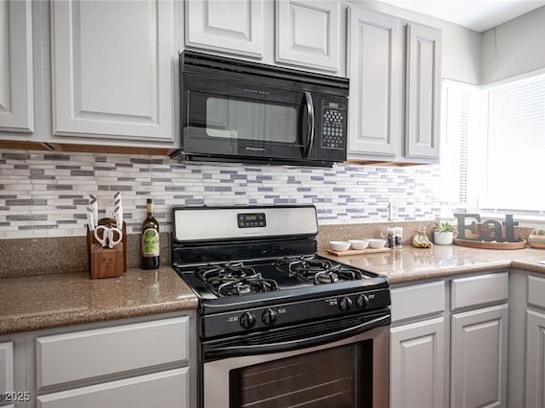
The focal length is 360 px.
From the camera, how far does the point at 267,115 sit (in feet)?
5.48

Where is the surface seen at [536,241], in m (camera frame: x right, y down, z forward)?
(1.68, 0.24, 2.27)

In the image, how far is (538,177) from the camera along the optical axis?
2457 millimetres

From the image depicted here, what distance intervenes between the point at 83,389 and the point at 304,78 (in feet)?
4.96

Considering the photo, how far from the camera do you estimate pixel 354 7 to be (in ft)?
6.23

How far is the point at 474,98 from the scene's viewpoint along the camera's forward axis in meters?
2.81

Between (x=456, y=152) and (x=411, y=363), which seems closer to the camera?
(x=411, y=363)

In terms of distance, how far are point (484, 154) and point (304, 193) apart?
5.35 feet

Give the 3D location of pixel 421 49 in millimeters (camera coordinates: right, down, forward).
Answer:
(873, -906, 2106)

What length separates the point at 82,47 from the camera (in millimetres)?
1390

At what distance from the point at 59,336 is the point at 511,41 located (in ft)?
10.4

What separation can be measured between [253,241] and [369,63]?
1.15 meters

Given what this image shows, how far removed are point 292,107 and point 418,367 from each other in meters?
1.36

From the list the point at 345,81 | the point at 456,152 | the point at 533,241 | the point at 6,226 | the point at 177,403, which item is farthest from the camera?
the point at 456,152

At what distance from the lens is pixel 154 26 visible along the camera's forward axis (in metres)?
1.49

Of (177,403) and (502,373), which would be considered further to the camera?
(502,373)

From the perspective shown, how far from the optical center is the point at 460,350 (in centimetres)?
181

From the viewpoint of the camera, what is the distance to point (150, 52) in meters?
1.48

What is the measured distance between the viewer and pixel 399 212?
8.25 feet

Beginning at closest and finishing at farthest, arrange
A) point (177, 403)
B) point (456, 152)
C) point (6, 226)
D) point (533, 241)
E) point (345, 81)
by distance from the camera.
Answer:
point (177, 403), point (6, 226), point (345, 81), point (533, 241), point (456, 152)

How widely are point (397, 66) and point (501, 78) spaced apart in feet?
3.82

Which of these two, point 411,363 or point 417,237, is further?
point 417,237

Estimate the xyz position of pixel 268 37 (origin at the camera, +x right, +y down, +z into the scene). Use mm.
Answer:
(-19, -771, 1689)
